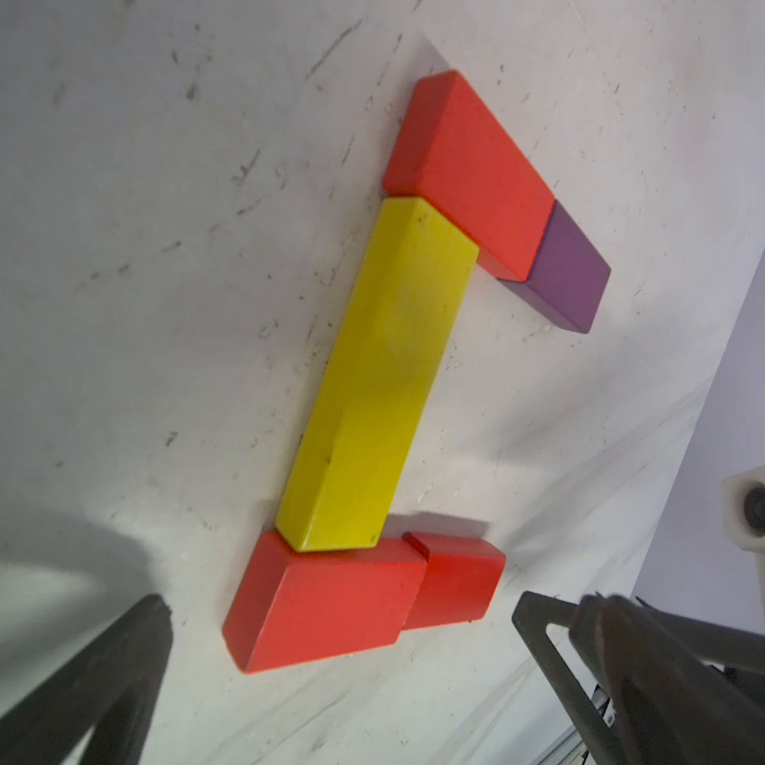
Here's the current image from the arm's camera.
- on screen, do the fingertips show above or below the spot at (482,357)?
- The fingertips appear below the spot at (482,357) in the camera image.
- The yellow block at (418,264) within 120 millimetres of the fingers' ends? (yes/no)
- Yes
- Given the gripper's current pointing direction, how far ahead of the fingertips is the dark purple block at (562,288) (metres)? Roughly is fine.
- 0.10 metres in the pointing direction.
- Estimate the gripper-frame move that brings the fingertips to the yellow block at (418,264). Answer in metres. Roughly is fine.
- The fingertips will meet the yellow block at (418,264) after a gripper-frame move of 0.01 metres to the right, 0.06 metres up and 0.05 metres forward.
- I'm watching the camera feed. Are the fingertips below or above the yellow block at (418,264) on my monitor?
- In the 2D image, the fingertips are below the yellow block at (418,264).
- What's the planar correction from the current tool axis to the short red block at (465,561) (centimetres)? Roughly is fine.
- In the gripper frame, pointing the fingers straight at the short red block at (465,561) calls for a shift of 3 centimetres to the right and 5 centimetres down.
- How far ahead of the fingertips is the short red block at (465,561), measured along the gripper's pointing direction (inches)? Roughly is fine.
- 2 inches along the approach axis.
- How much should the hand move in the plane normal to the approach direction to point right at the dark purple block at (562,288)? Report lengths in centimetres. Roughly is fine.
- Go 7 centimetres to the right and 4 centimetres up.
